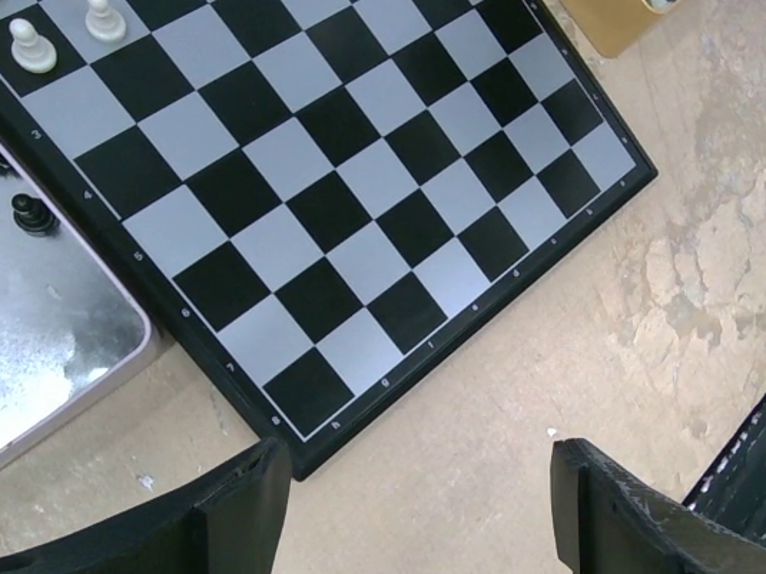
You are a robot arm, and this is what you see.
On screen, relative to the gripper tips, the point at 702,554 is lower.
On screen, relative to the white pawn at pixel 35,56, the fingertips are lower.
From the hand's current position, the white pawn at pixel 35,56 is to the left.
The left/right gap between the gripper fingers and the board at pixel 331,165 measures 5.6cm left.
